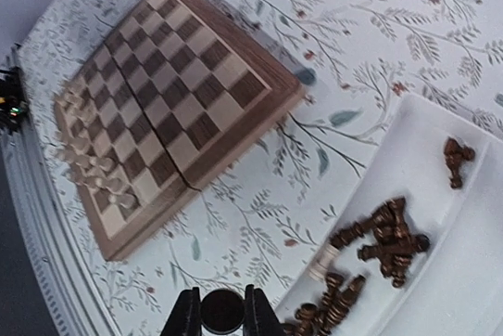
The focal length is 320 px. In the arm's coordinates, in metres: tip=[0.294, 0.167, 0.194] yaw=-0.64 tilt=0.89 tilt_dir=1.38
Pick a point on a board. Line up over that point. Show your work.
Board: pixel (178, 91)
Where the gripper would land: (222, 302)
Offset right in the image ≈ -0.131 m
Offset up in the image ≈ 0.181 m
Image right, in the arm's axes = (cos(yaw), sin(yaw)) = (cos(-0.64), sin(-0.64)) = (0.802, -0.597)
Image up, in the arm's axes = (-sin(yaw), cos(yaw)) = (0.597, 0.802)
Move = offset right × image right + offset up × image up = -0.131 × (0.802, -0.597) + 0.181 × (0.597, 0.802) = (0.003, 0.223) m
New position = tip + move = (0.294, 0.167) + (0.003, 0.223) = (0.297, 0.390) m
Distance to move = √(0.003² + 0.223²) = 0.223 m
Lined up before the move (within 0.02 m)? 0.223 ≥ 0.02, so no
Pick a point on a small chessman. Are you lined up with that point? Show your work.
Small chessman: pixel (456, 153)
Where the gripper would land: (222, 302)
Offset right in the image ≈ 0.124 m
Offset up in the image ≈ 0.073 m
Image right, in the arm's axes = (cos(yaw), sin(yaw)) = (cos(-0.64), sin(-0.64)) = (0.802, -0.597)
Image up, in the arm's axes = (-sin(yaw), cos(yaw)) = (0.597, 0.802)
Move = offset right × image right + offset up × image up = 0.124 × (0.802, -0.597) + 0.073 × (0.597, 0.802) = (0.143, -0.015) m
New position = tip + move = (0.294, 0.167) + (0.143, -0.015) = (0.437, 0.152) m
Distance to move = √(0.143² + (-0.015)²) = 0.144 m
Lined up (within 0.02 m)? 0.144 ≥ 0.02, so no
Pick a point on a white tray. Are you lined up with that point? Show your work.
White tray: pixel (408, 169)
Where the gripper would land: (222, 302)
Offset right in the image ≈ 0.082 m
Offset up in the image ≈ 0.069 m
Image right, in the arm's axes = (cos(yaw), sin(yaw)) = (cos(-0.64), sin(-0.64)) = (0.802, -0.597)
Image up, in the arm's axes = (-sin(yaw), cos(yaw)) = (0.597, 0.802)
Move = offset right × image right + offset up × image up = 0.082 × (0.802, -0.597) + 0.069 × (0.597, 0.802) = (0.107, 0.006) m
New position = tip + move = (0.294, 0.167) + (0.107, 0.006) = (0.401, 0.173) m
Distance to move = √(0.107² + 0.006²) = 0.107 m
Lined up (within 0.02 m)? 0.107 ≥ 0.02, so no
